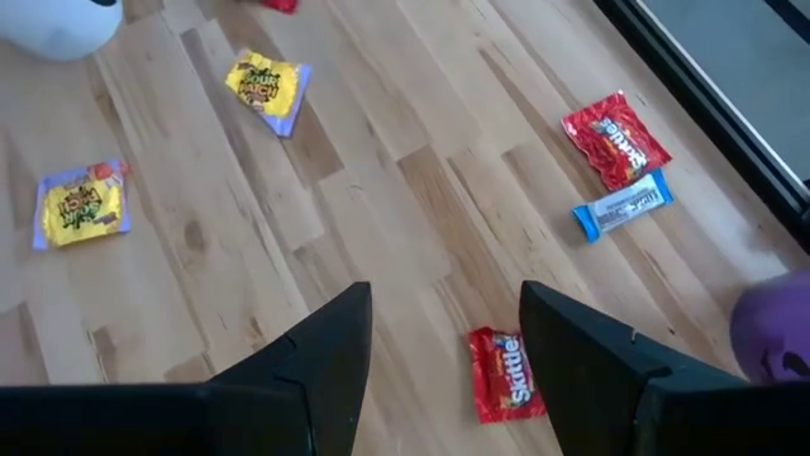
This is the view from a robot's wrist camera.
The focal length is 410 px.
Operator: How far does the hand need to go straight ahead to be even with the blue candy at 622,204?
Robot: About 24.9 centimeters
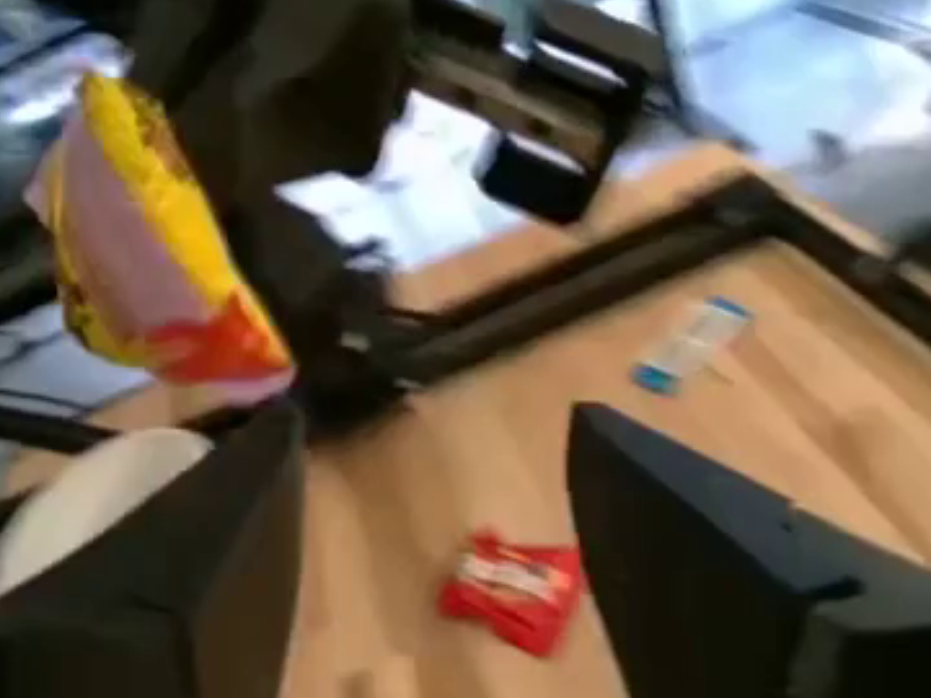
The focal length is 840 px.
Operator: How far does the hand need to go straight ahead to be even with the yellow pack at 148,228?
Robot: About 3.2 centimeters
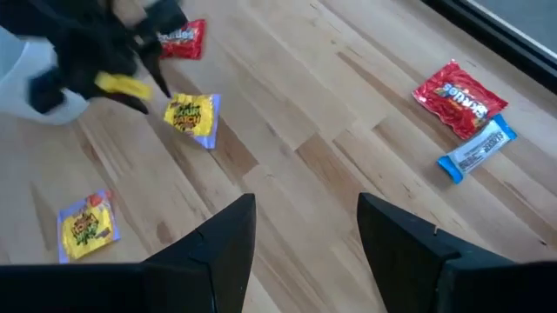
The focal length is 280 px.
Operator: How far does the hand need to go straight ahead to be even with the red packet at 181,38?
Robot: About 36.9 centimeters
